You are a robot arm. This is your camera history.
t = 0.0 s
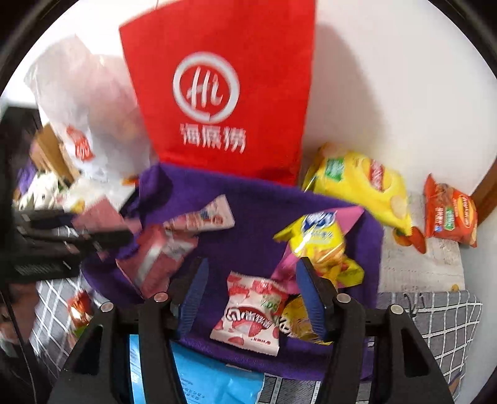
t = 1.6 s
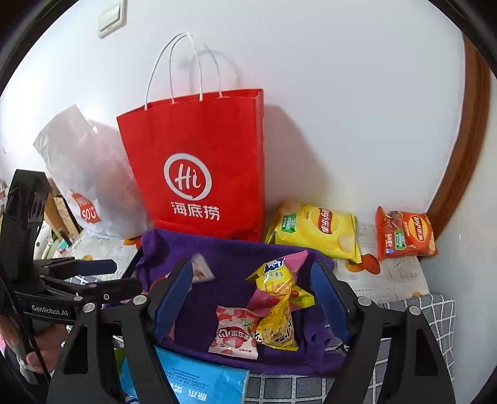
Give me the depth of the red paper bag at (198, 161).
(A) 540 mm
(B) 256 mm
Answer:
B
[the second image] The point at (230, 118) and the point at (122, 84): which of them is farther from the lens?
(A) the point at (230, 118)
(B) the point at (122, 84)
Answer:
B
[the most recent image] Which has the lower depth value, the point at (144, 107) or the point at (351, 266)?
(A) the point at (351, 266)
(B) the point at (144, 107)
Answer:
B
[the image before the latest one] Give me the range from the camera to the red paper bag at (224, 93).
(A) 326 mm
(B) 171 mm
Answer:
B
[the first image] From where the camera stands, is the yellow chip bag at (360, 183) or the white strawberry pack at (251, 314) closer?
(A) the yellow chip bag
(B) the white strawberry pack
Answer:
B
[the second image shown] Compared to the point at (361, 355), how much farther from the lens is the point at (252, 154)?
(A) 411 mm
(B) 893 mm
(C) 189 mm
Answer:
C
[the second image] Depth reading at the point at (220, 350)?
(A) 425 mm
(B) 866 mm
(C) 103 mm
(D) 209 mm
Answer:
D
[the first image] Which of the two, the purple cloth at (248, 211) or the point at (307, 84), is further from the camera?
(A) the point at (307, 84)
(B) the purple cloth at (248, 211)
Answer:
B
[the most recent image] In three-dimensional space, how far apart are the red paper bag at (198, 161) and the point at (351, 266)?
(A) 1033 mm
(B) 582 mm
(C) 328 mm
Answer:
C
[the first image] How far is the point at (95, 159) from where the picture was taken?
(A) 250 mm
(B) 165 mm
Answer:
A
